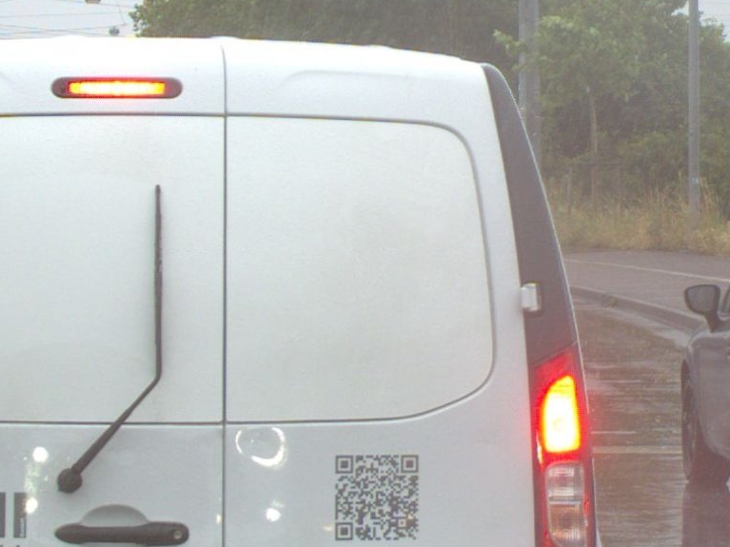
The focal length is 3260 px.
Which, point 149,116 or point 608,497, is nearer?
point 608,497

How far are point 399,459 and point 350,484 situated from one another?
0.10 m

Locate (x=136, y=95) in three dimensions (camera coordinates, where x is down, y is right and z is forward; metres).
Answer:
(-0.32, -0.41, 5.88)

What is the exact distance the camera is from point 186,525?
5757 millimetres

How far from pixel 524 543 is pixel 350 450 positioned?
351 millimetres

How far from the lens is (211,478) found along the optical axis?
5.77 m

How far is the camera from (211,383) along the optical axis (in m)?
5.76

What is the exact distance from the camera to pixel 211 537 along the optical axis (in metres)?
5.76

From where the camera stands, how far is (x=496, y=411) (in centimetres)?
582

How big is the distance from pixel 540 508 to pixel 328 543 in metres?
0.39

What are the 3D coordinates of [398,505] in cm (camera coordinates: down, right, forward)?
(41, 6, 579)

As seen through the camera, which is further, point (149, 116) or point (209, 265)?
point (149, 116)

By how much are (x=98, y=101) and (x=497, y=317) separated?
2.66 feet

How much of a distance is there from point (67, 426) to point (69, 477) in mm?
89

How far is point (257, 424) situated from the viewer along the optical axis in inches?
228

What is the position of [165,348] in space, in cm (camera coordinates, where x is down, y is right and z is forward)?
(13, -35, 575)

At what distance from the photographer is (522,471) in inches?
230

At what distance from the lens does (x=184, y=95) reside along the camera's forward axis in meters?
5.86

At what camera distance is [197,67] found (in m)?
5.86

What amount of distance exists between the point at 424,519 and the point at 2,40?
1.13 metres
